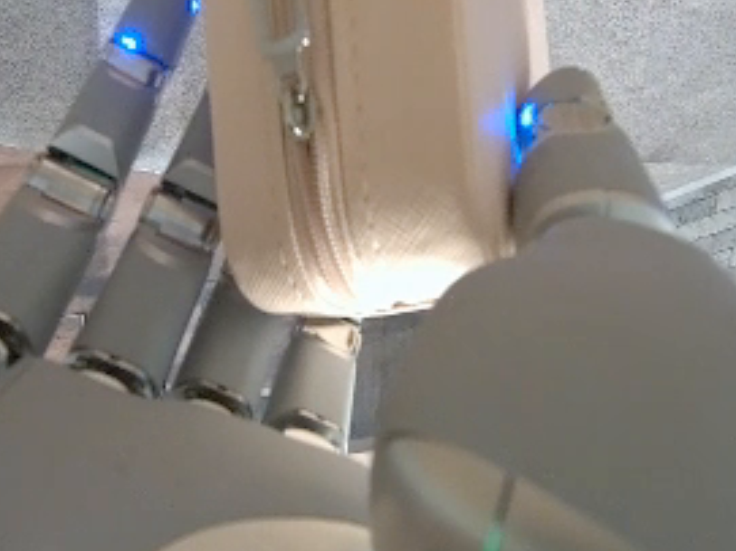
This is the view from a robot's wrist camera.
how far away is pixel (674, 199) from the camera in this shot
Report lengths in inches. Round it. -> Roughly 23 inches.
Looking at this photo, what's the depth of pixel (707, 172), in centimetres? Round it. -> Around 58 centimetres.
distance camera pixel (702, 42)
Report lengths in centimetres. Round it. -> 55 centimetres, roughly.
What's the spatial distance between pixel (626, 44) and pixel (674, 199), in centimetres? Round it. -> Close to 14 centimetres.
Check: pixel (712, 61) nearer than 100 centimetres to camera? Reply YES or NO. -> YES
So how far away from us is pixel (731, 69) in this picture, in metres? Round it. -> About 0.57 metres from the camera.
